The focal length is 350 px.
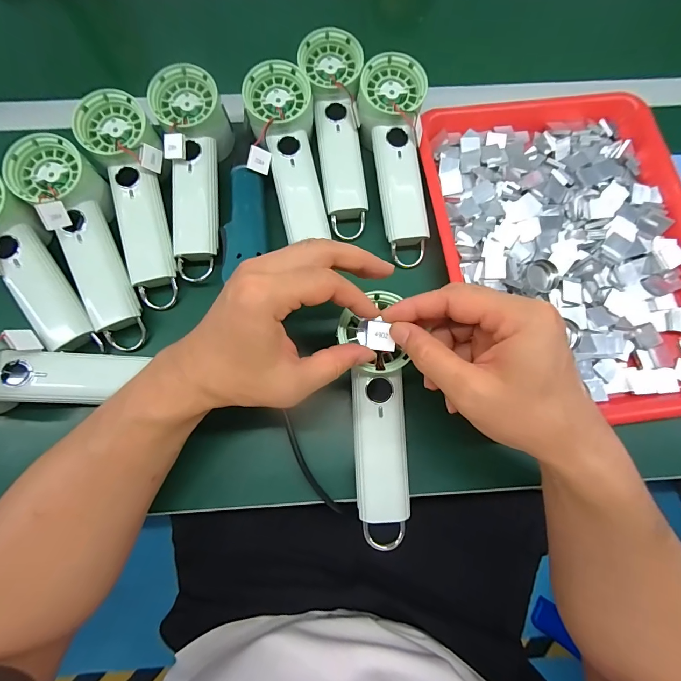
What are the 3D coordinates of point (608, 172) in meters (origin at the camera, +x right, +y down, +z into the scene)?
(0.277, -0.174, 0.360)

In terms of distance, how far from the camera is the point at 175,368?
0.715 ft

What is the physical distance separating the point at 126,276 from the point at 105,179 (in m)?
0.096

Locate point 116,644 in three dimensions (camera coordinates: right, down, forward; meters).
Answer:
(-0.247, 0.335, 0.384)

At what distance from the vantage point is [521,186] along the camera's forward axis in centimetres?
35.0

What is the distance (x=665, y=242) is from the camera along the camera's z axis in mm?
341

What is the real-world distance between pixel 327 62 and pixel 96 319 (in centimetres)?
32.6

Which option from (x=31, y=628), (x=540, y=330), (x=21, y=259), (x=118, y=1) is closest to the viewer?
(x=540, y=330)

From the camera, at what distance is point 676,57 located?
1.197 m

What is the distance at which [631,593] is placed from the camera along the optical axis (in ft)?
0.713

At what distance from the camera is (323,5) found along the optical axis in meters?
0.990

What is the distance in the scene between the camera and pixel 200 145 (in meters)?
0.326

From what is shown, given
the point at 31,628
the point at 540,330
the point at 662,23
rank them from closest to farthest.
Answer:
1. the point at 540,330
2. the point at 31,628
3. the point at 662,23

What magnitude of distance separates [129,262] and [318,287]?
21.6cm

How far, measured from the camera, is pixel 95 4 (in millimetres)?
654

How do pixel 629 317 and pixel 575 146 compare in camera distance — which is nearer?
pixel 629 317

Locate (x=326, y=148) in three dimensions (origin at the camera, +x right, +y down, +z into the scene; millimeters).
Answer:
(-14, -189, 342)

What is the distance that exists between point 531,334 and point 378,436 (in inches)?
5.31

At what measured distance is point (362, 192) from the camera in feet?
1.112

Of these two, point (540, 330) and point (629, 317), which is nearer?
point (540, 330)

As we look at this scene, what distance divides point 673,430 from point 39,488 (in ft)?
1.761

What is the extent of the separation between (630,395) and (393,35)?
1.346 m

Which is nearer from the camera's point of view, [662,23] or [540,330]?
[540,330]
